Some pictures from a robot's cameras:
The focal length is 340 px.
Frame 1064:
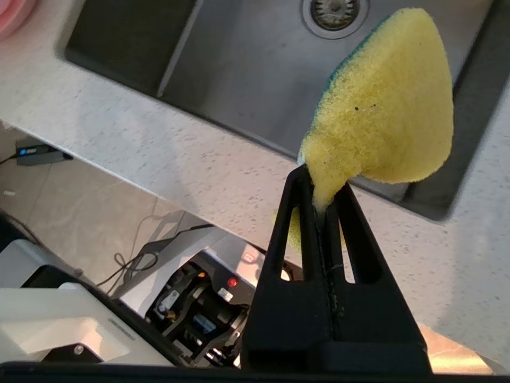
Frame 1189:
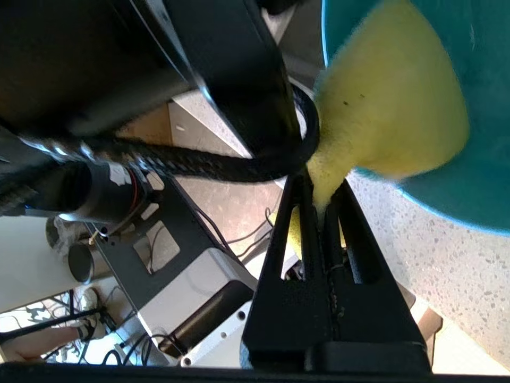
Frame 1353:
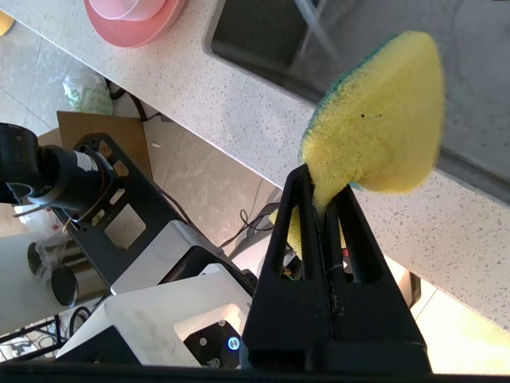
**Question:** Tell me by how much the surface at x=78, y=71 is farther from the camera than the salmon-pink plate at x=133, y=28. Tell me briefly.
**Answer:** by 147.3 centimeters

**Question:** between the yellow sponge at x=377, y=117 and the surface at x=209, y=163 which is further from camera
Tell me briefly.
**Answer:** Probably the surface at x=209, y=163.

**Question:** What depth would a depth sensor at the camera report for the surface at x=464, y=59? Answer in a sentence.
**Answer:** I'd say 47.8 centimeters.

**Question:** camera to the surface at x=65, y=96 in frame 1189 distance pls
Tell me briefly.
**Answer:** Depth: 10.3 centimeters.

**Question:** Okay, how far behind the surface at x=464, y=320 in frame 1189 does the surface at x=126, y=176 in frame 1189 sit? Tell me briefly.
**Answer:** Estimated 20.1 centimeters.

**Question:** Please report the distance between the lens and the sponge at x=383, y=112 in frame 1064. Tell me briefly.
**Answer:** Roughly 10.7 centimeters.

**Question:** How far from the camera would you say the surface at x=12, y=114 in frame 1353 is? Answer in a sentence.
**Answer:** The surface at x=12, y=114 in frame 1353 sits about 234.3 centimeters away.

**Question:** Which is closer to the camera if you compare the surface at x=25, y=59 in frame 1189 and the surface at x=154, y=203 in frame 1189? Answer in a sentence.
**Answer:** The surface at x=25, y=59 in frame 1189 is nearer the lens.

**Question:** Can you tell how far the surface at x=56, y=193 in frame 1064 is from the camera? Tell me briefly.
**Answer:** Somewhere near 155.3 centimeters.

